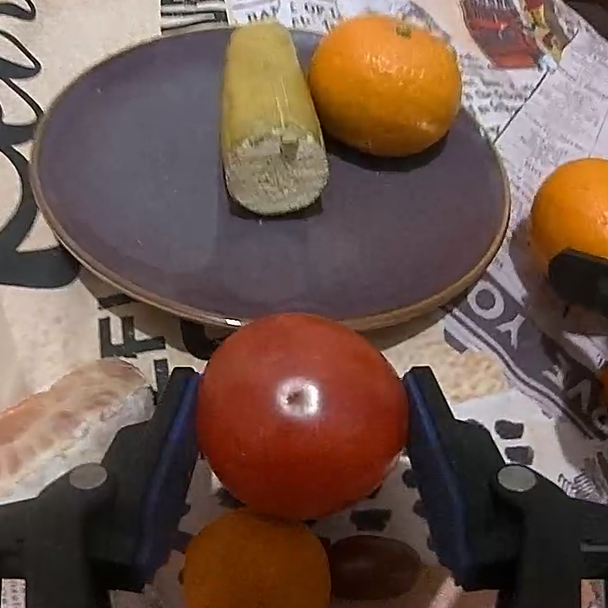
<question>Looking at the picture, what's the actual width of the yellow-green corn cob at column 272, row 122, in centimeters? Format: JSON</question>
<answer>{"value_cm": 3.6}</answer>
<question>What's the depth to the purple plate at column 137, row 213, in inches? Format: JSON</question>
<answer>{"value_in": 7.0}</answer>
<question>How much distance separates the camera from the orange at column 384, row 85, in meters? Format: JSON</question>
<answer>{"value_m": 0.191}</answer>
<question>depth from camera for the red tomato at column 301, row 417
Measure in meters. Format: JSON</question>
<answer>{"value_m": 0.095}</answer>
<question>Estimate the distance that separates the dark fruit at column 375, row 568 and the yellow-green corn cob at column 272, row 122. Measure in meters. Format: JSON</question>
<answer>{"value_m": 0.143}</answer>
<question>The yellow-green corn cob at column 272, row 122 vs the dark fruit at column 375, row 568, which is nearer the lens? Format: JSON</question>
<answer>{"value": "dark fruit"}</answer>
